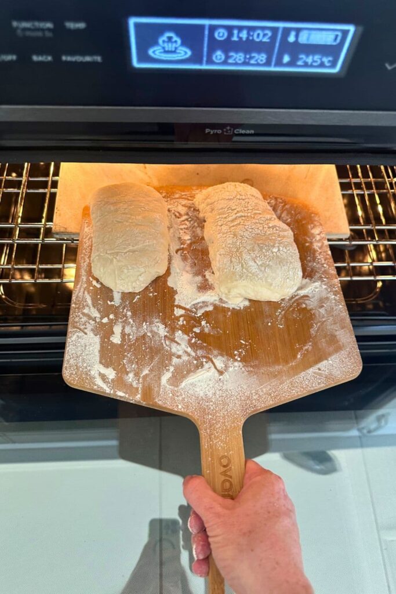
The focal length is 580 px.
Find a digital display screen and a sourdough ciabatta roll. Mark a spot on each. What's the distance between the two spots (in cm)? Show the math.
Digital display screen: at (239, 45), depth ≈ 47.0 cm
Sourdough ciabatta roll: at (247, 245), depth ≈ 68.7 cm
Gap across the image ≈ 14.5 cm
Depth gap = 68.7 - 47.0 = 21.7 cm
Straight-line distance = √(gap across the image² + depth gap²) = √(14.5² + 21.7²) = 26.1 cm
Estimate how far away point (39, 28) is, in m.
0.456
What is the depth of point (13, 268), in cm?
69.9
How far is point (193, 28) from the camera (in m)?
0.457
